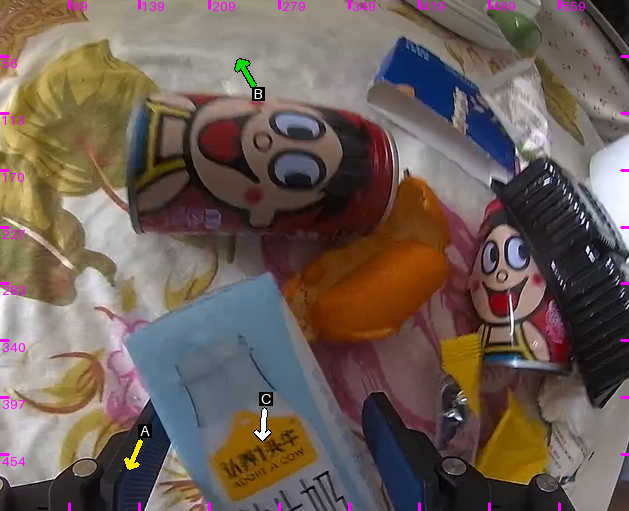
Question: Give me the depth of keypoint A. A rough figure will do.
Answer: 6 centimeters.

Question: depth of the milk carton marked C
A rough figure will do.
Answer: 8 centimeters.

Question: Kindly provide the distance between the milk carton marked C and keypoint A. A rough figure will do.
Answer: 4 centimeters.

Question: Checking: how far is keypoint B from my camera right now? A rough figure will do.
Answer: 16 centimeters.

